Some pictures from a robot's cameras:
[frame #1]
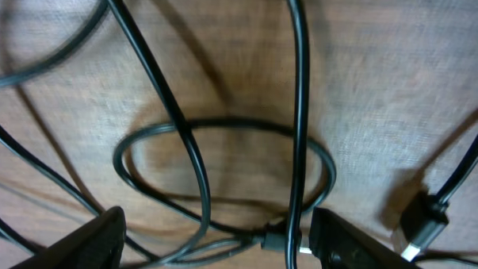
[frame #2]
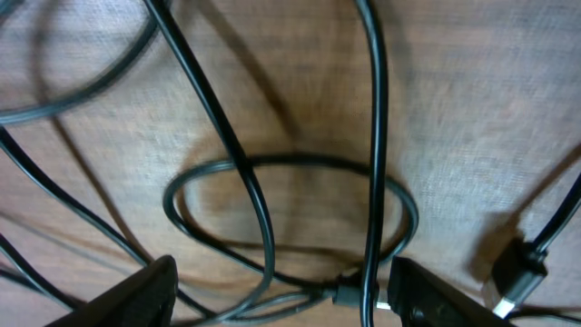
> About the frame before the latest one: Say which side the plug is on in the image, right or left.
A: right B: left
A
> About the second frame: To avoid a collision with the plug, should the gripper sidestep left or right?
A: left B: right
A
